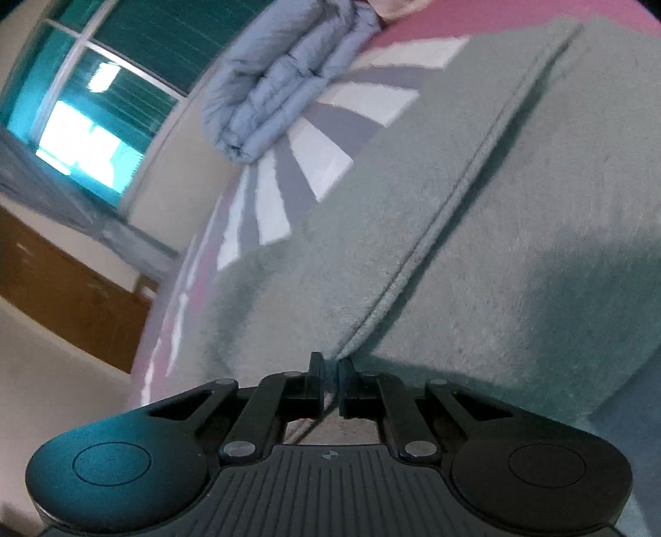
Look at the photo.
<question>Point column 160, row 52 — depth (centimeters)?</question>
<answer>The depth is 113.5 centimeters.</answer>
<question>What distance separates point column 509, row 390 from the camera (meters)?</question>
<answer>Roughly 0.096 meters.</answer>
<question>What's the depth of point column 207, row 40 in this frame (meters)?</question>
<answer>Looks like 1.161 meters.</answer>
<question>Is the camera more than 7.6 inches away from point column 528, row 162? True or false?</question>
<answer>False</answer>
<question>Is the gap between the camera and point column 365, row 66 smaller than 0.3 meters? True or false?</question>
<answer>False</answer>
